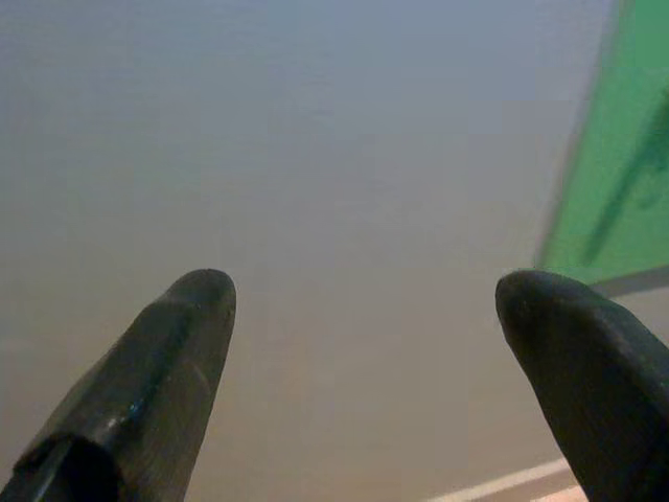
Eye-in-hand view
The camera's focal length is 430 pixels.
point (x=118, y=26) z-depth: 27.1cm
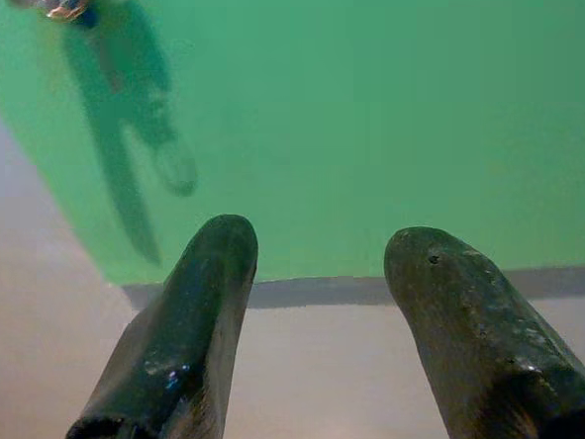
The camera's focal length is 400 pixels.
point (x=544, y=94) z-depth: 21.2cm
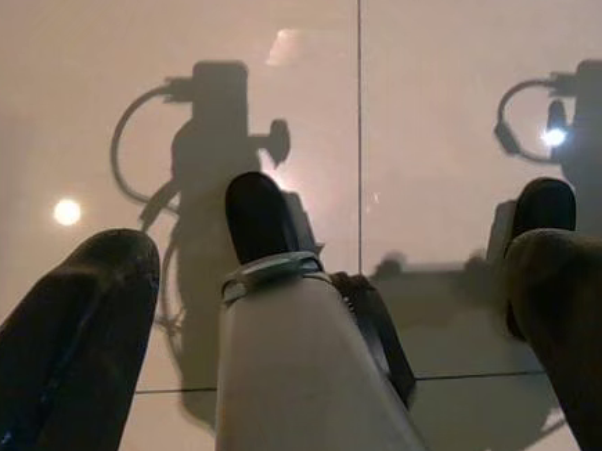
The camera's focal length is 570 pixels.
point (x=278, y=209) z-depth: 61.5cm
